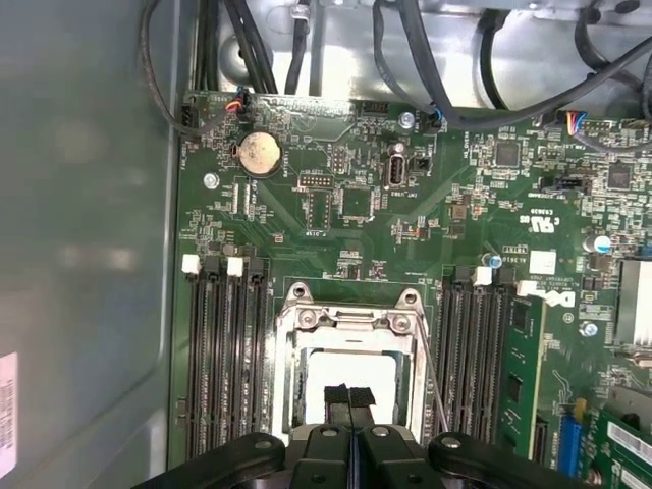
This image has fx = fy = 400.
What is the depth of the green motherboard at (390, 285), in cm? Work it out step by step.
True span: about 22.8 cm
Edges: (175, 278), (617, 293)
Span in pixels = sqrt((617 - 175)^2 + (293 - 278)^2) = 442 px
Depth = focal length * true span / span in pixels = 400 * 22.8 / 442 = 20.6 cm
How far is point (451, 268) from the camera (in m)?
0.205
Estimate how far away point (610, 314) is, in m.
0.208
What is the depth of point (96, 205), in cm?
13.3
